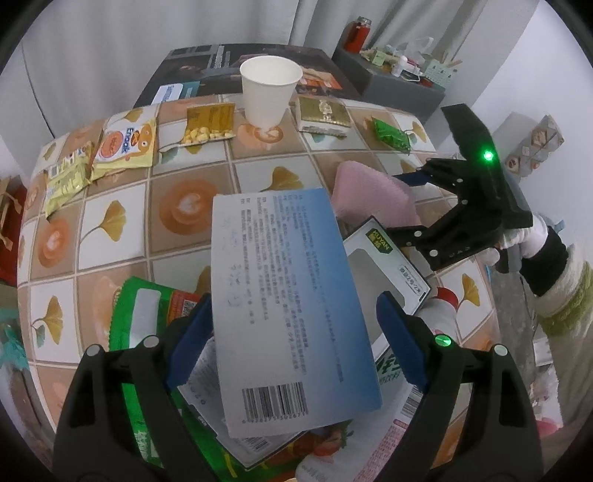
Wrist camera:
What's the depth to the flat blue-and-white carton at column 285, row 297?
Roughly 10.4 cm from the viewpoint.
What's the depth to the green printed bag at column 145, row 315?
Roughly 12.2 cm from the viewpoint.
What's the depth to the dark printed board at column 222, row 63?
Roughly 46.0 cm from the viewpoint.
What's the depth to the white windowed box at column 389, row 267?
Roughly 15.9 cm from the viewpoint.
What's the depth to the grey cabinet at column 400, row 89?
Roughly 76.0 cm from the viewpoint.
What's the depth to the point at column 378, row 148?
Roughly 31.6 cm from the viewpoint.
